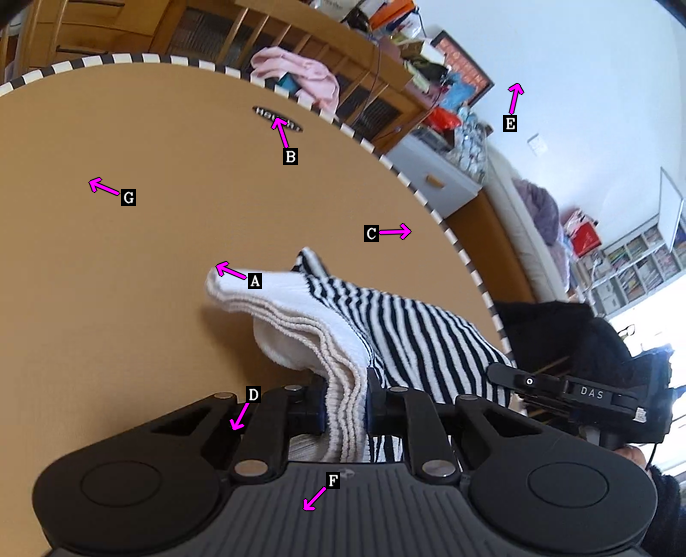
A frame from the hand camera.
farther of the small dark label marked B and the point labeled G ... the small dark label marked B
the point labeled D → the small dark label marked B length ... 38.2 cm
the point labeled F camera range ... 4.7 cm
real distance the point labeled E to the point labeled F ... 173.2 cm
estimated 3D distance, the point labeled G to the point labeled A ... 12.5 cm
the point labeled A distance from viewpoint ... 21.4 cm
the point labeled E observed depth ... 115.5 cm
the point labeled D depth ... 8.6 cm
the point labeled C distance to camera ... 42.1 cm
